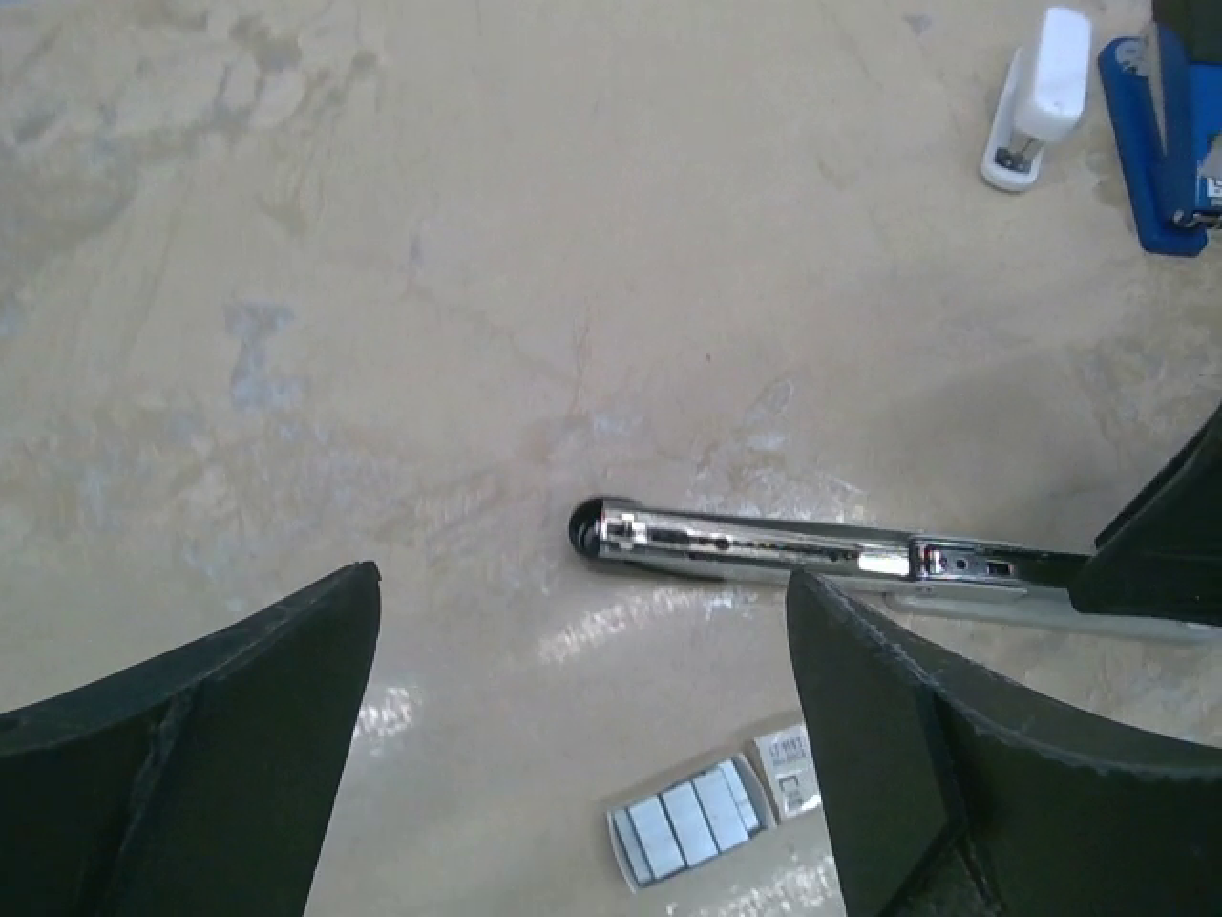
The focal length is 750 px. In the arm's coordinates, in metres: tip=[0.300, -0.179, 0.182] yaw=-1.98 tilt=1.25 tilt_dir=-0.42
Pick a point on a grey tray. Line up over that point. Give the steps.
Grey tray: pixel (688, 818)
Spot straight below the gripper: (585, 689)
Gap right in the picture ≈ 0.039 m
Gap up in the picture ≈ -0.047 m
Picture right, in the arm's axes = (cos(yaw), sin(yaw)) = (cos(-1.98), sin(-1.98)) = (-0.398, -0.917)
Picture up, in the arm's axes = (-sin(yaw), cos(yaw)) = (0.917, -0.398)
Move = gap right × picture right + gap up × picture up = 0.039 × (-0.398, -0.917) + (-0.047) × (0.917, -0.398) = (-0.059, -0.017) m
Goal = tip + move = (0.300, -0.179) + (-0.059, -0.017) = (0.241, -0.196) m
Distance to move = √((-0.059)² + (-0.017)²) = 0.061 m
Lined up already (within 0.02 m)? 0.061 ≥ 0.02, so no
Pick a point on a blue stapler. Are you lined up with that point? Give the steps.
Blue stapler: pixel (1165, 134)
Spot straight below the gripper: (585, 689)
Gap right in the picture ≈ 0.300 m
Gap up in the picture ≈ 0.278 m
Picture right, in the arm's axes = (cos(yaw), sin(yaw)) = (cos(-1.98), sin(-1.98)) = (-0.398, -0.917)
Picture up, in the arm's axes = (-sin(yaw), cos(yaw)) = (0.917, -0.398)
Move = gap right × picture right + gap up × picture up = 0.300 × (-0.398, -0.917) + 0.278 × (0.917, -0.398) = (0.136, -0.386) m
Goal = tip + move = (0.300, -0.179) + (0.136, -0.386) = (0.436, -0.565) m
Distance to move = √(0.136² + (-0.386)²) = 0.409 m
Lined up (within 0.02 m)? 0.409 ≥ 0.02, so no
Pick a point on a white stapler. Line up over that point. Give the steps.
White stapler: pixel (1032, 96)
Spot straight below the gripper: (585, 689)
Gap right in the picture ≈ 0.215 m
Gap up in the picture ≈ 0.275 m
Picture right, in the arm's axes = (cos(yaw), sin(yaw)) = (cos(-1.98), sin(-1.98)) = (-0.398, -0.917)
Picture up, in the arm's axes = (-sin(yaw), cos(yaw)) = (0.917, -0.398)
Move = gap right × picture right + gap up × picture up = 0.215 × (-0.398, -0.917) + 0.275 × (0.917, -0.398) = (0.167, -0.307) m
Goal = tip + move = (0.300, -0.179) + (0.167, -0.307) = (0.467, -0.486) m
Distance to move = √(0.167² + (-0.307)²) = 0.349 m
Lined up already (within 0.02 m)? 0.349 ≥ 0.02, so no
